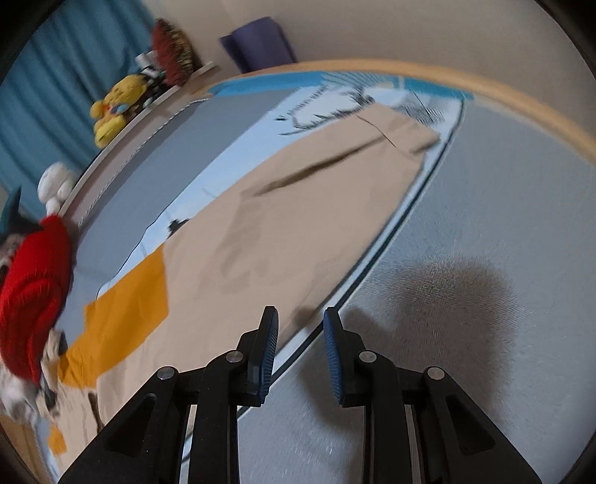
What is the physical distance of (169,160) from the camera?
46.1cm

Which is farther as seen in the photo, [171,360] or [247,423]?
[171,360]

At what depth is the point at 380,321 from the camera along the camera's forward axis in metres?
0.136

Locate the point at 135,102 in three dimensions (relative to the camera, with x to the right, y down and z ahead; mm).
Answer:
(-771, -712, 701)

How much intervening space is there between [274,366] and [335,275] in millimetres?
78

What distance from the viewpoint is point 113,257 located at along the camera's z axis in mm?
342

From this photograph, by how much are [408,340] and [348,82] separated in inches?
15.42

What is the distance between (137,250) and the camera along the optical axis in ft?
1.000

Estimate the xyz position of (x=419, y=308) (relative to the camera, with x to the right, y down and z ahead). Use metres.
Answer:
(0.077, 0.036, 0.130)

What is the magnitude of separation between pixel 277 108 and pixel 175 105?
79.3 centimetres

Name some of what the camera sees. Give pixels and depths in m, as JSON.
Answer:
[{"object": "grey sheet", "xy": [483, 223], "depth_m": 0.134}]

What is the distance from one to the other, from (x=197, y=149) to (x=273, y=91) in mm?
221

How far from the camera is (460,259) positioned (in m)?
0.131

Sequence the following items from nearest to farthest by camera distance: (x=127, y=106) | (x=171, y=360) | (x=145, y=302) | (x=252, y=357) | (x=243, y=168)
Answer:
(x=252, y=357) → (x=171, y=360) → (x=145, y=302) → (x=243, y=168) → (x=127, y=106)

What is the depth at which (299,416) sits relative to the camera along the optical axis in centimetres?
12.2

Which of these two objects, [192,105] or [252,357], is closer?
[252,357]

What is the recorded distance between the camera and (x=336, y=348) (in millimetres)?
81

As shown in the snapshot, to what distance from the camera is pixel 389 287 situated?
0.144m
